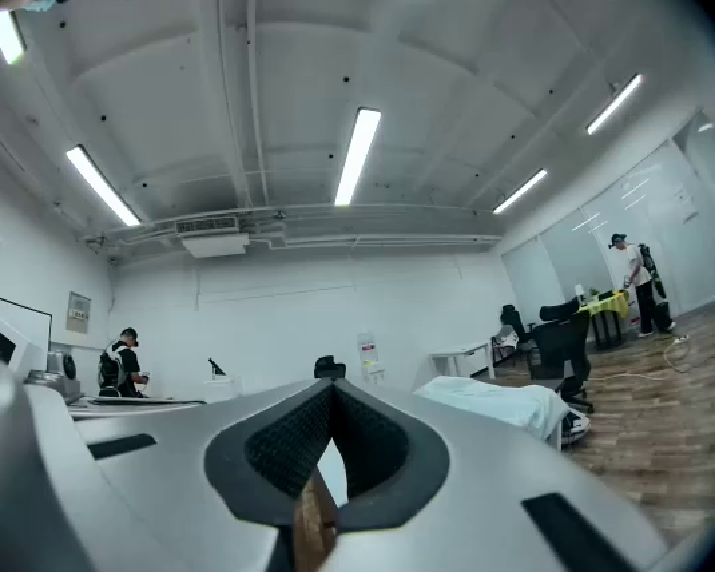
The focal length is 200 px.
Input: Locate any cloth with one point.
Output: (501, 405)
